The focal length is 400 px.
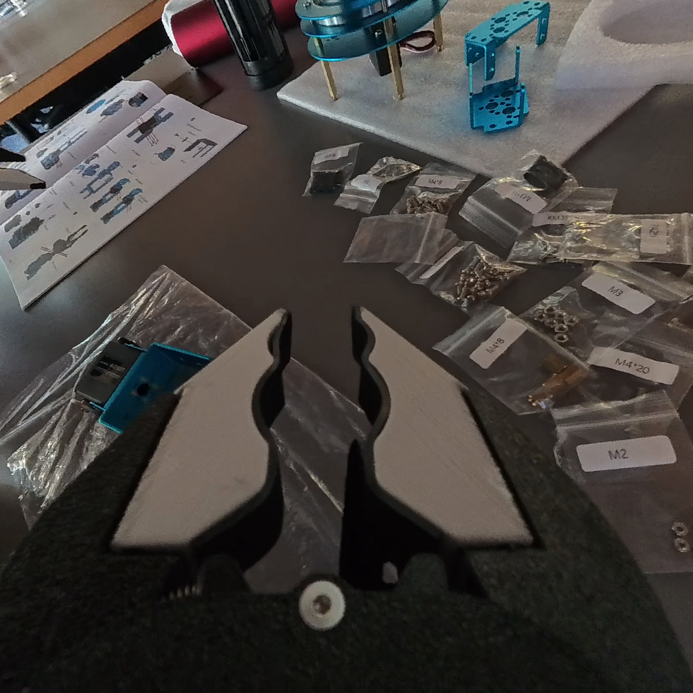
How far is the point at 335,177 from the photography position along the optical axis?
0.314m

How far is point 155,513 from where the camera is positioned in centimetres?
6.5

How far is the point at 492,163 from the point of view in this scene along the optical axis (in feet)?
0.871

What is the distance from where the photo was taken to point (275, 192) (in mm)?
333

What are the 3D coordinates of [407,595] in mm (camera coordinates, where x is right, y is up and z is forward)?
(8, -33, 53)

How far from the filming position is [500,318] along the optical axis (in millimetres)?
203

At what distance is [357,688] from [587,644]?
31mm

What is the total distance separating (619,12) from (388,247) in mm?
244

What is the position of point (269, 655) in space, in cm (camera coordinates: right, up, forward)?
(-0.9, -3.7, 4.6)

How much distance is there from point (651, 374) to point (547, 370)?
37 millimetres

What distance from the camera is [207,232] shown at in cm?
33.3

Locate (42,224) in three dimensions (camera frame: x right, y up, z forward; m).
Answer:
(-0.350, 0.139, 0.438)

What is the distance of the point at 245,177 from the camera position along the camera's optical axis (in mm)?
360

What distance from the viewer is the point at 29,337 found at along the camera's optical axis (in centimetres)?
33.0

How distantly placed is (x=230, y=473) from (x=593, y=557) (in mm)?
61

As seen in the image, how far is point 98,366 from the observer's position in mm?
251

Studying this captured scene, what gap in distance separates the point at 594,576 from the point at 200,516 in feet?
0.202

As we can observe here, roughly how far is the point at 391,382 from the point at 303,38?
554 millimetres
